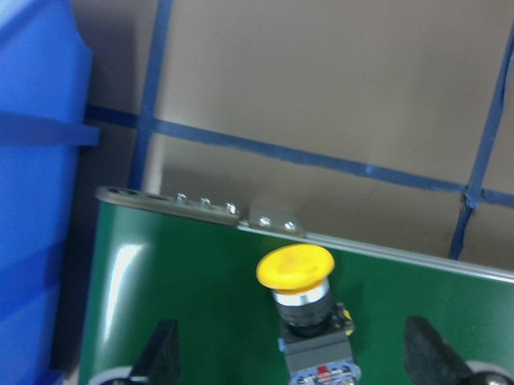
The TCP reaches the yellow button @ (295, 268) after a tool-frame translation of 0.007 meters to the right, 0.012 meters up and 0.043 meters forward.
